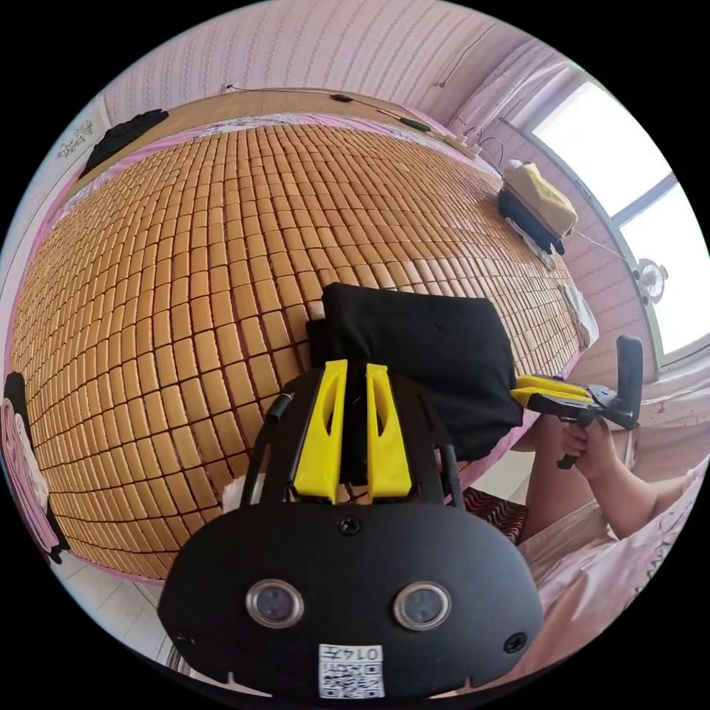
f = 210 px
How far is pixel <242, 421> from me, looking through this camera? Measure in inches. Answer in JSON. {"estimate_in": 7.0}
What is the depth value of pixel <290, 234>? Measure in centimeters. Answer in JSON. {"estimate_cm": 24.4}
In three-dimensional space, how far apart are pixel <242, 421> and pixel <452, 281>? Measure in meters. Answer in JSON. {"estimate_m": 0.347}
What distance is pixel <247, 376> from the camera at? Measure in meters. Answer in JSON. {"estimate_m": 0.187}
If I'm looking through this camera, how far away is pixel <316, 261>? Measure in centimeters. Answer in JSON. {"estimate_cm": 24.4}
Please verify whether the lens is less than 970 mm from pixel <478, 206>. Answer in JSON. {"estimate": true}
